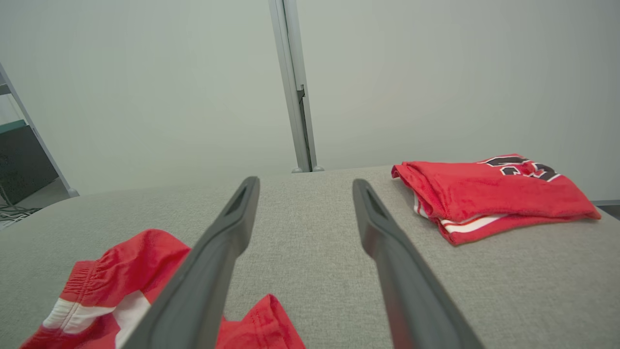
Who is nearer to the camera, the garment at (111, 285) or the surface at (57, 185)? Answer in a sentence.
The garment at (111, 285) is closest.
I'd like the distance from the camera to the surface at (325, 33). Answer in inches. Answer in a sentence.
It's 24.0 in away.
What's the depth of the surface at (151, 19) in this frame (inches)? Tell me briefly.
Around 25.2 in.
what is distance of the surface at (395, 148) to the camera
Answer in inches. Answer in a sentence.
I'd estimate 28.6 in.
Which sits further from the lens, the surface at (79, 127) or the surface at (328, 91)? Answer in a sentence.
I'd go with the surface at (79, 127).
